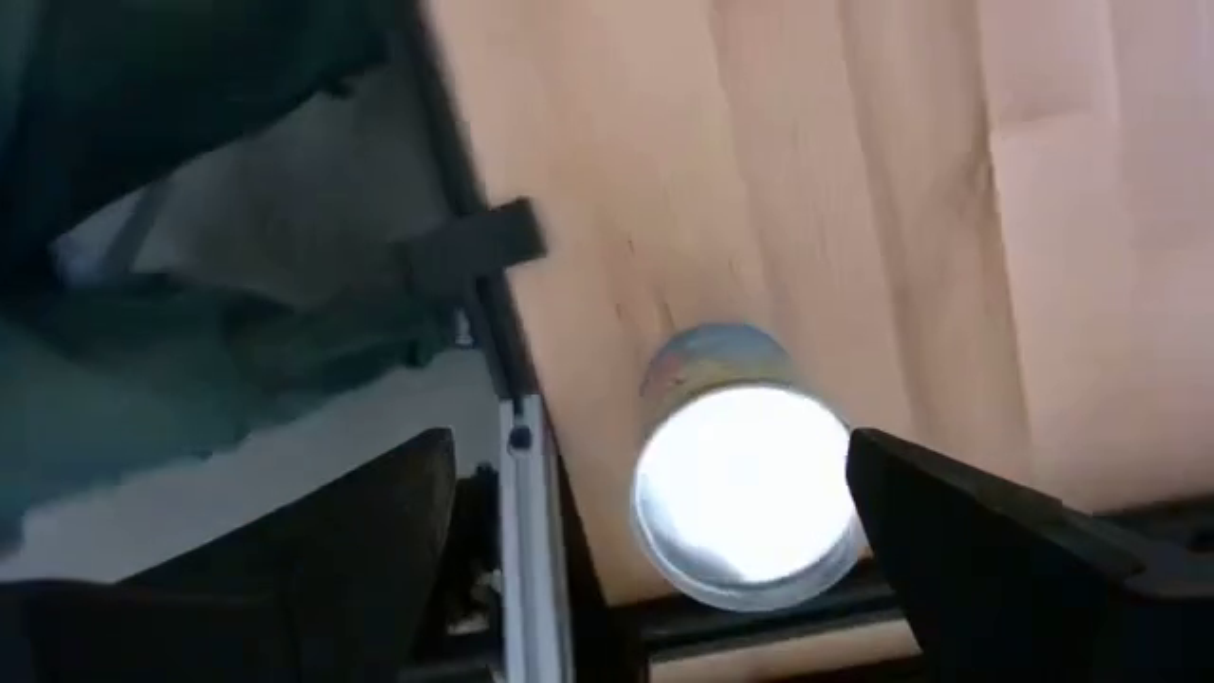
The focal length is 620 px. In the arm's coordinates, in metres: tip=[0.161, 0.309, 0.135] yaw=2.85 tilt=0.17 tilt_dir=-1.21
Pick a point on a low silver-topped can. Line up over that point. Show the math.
Low silver-topped can: pixel (744, 511)
Where the gripper would land: (665, 312)
Offset right in the image ~ 0.023 m
Offset up in the image ~ -0.037 m
Image right, in the arm's axes = (cos(yaw), sin(yaw)) = (cos(2.85), sin(2.85)) = (-0.958, 0.287)
Image up, in the arm's axes = (-sin(yaw), cos(yaw)) = (-0.287, -0.958)
Move = offset right * image right + offset up * image up = 0.023 * (-0.958, 0.287) + (-0.037) * (-0.287, -0.958) = (-0.011, 0.042) m
Target = tip + move = (0.161, 0.309) + (-0.011, 0.042) = (0.150, 0.351) m
Length of the move = sqrt((-0.011)**2 + 0.042**2) = 0.043 m
Already lined up (within 0.02 m)? 0.043 >= 0.02, so no
